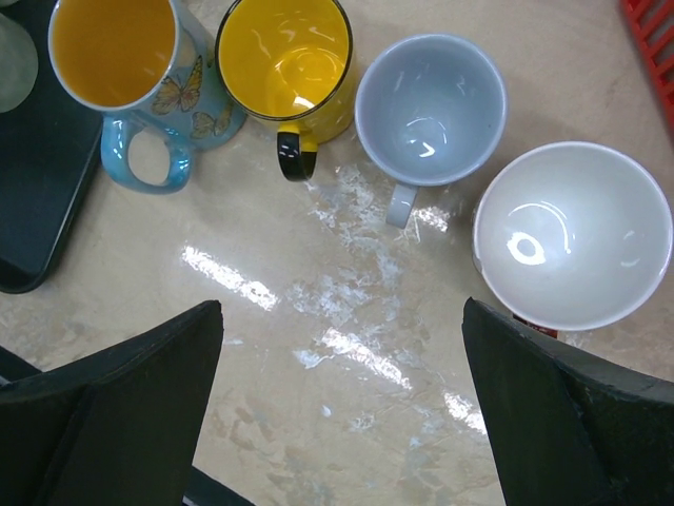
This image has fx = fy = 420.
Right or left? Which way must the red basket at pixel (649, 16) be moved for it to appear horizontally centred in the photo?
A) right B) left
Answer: B) left
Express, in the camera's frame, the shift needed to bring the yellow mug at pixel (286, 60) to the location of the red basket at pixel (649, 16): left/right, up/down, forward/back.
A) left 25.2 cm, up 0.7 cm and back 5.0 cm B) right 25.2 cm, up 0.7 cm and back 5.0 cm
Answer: B) right 25.2 cm, up 0.7 cm and back 5.0 cm
